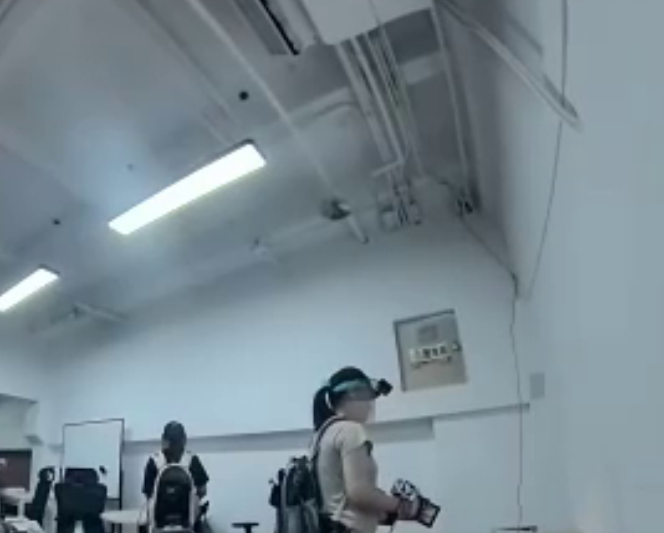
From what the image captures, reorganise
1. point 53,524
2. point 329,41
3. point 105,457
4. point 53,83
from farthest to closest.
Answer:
point 105,457
point 53,524
point 53,83
point 329,41

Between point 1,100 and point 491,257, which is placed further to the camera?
point 491,257

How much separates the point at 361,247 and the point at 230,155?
1.614m

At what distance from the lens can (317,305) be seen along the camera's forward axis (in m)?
3.374

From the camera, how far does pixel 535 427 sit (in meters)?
2.431

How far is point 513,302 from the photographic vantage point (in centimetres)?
287.9

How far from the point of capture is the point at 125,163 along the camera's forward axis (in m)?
2.778

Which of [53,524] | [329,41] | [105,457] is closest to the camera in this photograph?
[329,41]

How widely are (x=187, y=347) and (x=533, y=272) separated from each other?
3061mm

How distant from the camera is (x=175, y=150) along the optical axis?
9.280 feet

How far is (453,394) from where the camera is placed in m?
2.723

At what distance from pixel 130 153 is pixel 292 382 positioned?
2324 mm

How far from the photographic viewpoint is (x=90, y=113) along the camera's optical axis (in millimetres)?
2336

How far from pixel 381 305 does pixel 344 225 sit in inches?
31.32

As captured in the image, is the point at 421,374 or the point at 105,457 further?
the point at 105,457

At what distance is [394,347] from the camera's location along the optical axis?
9.886 ft

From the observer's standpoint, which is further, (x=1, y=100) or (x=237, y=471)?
(x=237, y=471)

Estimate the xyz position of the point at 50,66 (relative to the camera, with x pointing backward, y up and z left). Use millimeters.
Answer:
(-1958, 1438, 1647)

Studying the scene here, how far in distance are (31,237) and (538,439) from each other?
478.0 cm

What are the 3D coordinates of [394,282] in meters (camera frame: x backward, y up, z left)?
(-3.253, -0.125, -0.509)

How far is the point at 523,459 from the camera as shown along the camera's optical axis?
2.395 metres

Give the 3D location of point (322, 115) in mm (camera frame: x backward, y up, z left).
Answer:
(-2546, 979, 31)

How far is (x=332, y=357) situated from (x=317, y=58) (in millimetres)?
2176
